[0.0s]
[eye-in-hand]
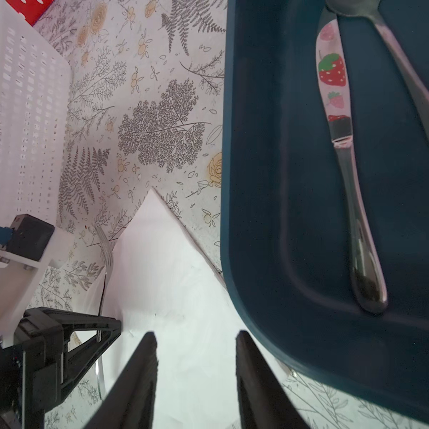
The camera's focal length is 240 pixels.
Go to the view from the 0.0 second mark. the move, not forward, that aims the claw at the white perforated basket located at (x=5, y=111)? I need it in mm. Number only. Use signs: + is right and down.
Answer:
[-225, -56]
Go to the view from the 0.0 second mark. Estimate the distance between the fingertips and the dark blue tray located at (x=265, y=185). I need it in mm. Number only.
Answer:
105
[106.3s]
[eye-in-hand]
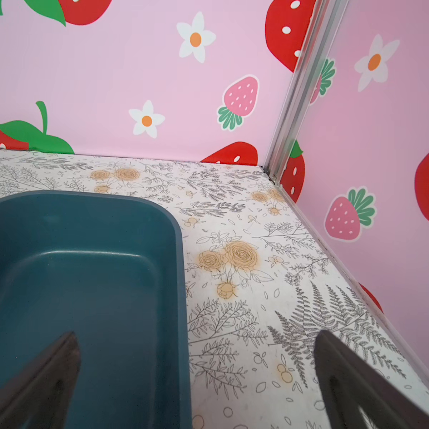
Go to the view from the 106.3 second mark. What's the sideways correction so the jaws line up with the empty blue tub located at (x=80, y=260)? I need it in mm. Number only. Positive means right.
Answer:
-112
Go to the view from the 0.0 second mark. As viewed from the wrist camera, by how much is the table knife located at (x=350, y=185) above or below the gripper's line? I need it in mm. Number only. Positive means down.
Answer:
-33
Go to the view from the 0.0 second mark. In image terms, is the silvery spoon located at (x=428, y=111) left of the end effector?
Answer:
no
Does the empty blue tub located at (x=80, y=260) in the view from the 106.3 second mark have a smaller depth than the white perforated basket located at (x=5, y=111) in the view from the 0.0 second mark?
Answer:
yes
